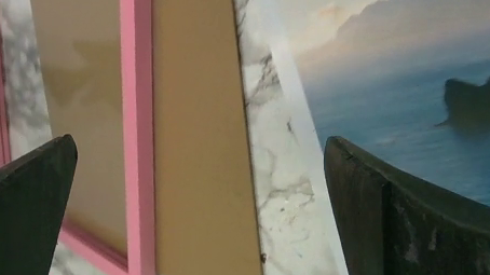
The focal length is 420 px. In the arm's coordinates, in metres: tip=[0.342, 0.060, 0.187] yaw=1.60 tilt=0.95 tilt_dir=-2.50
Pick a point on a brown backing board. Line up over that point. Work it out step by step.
Brown backing board: at (207, 237)
Where the gripper would land: (370, 87)
Gap right in the image ≈ -0.145 m
Gap up in the image ≈ -0.151 m
Image right, in the arm's axes = (cos(yaw), sin(yaw)) = (cos(1.60), sin(1.60)) = (-0.029, 1.000)
Image up, in the arm's axes = (-sin(yaw), cos(yaw)) = (-1.000, -0.029)
Move = gap right * image right + gap up * image up = -0.145 * (-0.029, 1.000) + (-0.151) * (-1.000, -0.029) = (0.155, -0.141) m
Target = tip + move = (0.342, 0.060) + (0.155, -0.141) = (0.497, -0.081) m
Distance to move = sqrt(0.155^2 + (-0.141)^2) = 0.210 m
Lined up before the move (within 0.02 m)? 0.210 >= 0.02, so no
